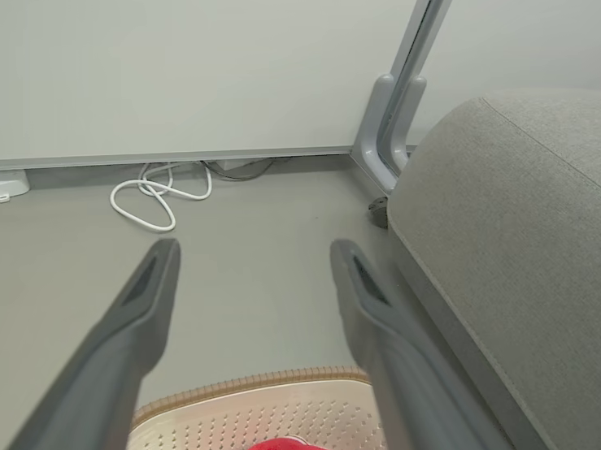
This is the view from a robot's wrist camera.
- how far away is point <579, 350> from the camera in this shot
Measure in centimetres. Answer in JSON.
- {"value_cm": 38.0}
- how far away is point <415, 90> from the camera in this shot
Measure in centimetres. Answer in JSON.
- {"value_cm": 82.6}
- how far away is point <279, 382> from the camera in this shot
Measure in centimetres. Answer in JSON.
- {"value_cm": 37.6}
